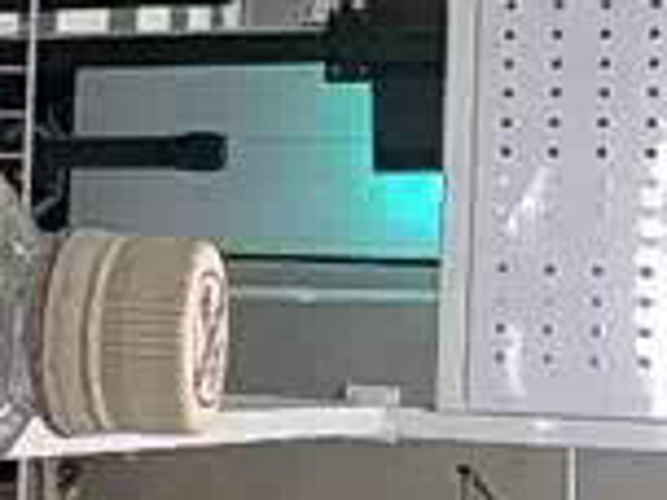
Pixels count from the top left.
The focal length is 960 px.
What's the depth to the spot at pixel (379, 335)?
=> The camera is 2.17m from the spot at pixel (379, 335).
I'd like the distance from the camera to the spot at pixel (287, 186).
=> The spot at pixel (287, 186) sits about 2.25m away.
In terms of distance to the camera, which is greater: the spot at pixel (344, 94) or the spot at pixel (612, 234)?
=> I'd go with the spot at pixel (344, 94).
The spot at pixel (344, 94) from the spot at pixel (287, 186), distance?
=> approx 0.25m
